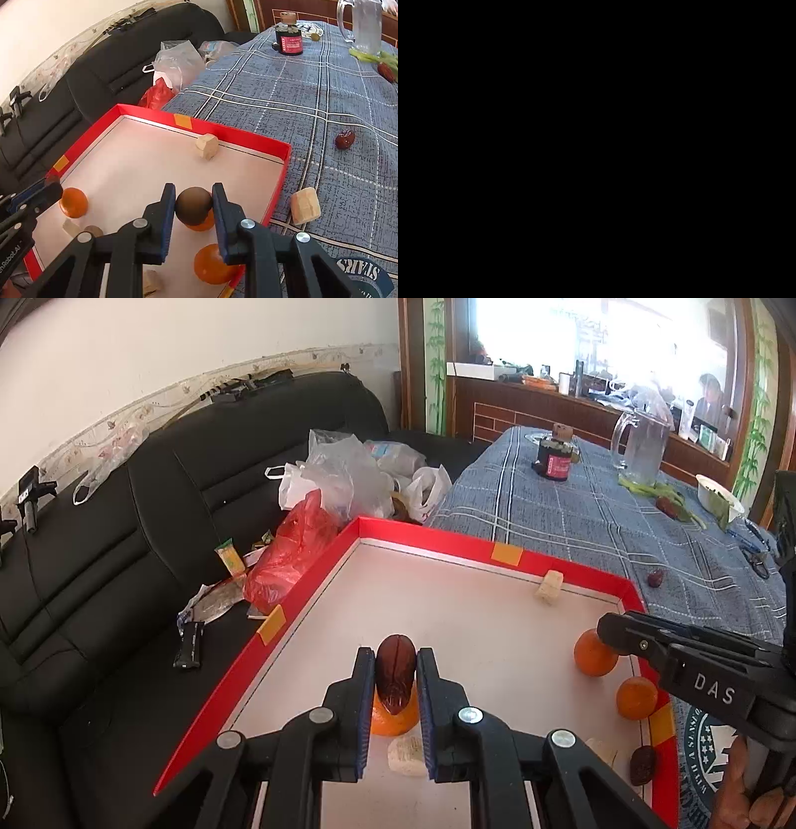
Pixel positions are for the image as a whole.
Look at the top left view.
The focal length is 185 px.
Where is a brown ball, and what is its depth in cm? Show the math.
Pixel: (193, 205)
Edges: (177, 197), (207, 214)
Apparent size = √((207 - 177)² + (214 - 197)²) = 34 px
True size ≈ 2.2 cm
Depth = focal length · true size / apparent size = 185 · 2.2 / 34 = 12.0 cm
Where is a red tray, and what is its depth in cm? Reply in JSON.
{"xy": [277, 172], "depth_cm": 16.0}
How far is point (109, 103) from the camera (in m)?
0.882
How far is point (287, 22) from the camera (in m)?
0.265
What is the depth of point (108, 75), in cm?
86.1
